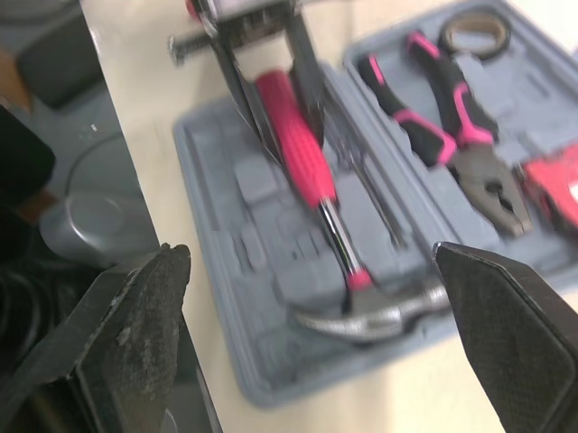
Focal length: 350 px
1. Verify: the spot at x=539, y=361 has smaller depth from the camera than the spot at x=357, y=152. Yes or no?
Yes
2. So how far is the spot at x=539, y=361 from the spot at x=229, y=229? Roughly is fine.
Approximately 18 centimeters
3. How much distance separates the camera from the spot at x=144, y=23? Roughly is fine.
Approximately 36 centimeters
